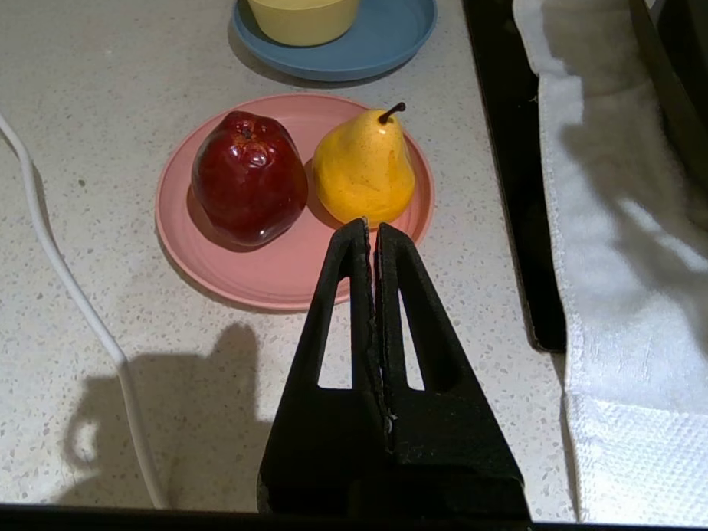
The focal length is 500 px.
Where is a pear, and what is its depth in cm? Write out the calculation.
Location: (362, 165)
Endpoints: (314, 174), (409, 162)
Apparent span = sqrt((409 - 314)^2 + (174 - 162)^2) = 96 px
Physical span: about 6.5 cm
Distance = focal length * physical span / apparent span = 500 * 6.5 / 96 = 33.9 cm
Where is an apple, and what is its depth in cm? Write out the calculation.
Location: (249, 173)
Endpoints: (217, 126), (283, 232)
Apparent span = sqrt((283 - 217)^2 + (232 - 126)^2) = 125 px
Physical span: about 8.1 cm
Distance = focal length * physical span / apparent span = 500 * 8.1 / 125 = 32.4 cm
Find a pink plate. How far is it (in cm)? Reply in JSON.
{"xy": [266, 276], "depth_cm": 35.2}
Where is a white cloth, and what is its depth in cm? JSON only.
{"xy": [685, 306], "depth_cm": 33.0}
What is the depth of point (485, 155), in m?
0.43
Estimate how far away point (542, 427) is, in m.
0.30
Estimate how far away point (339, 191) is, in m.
0.34
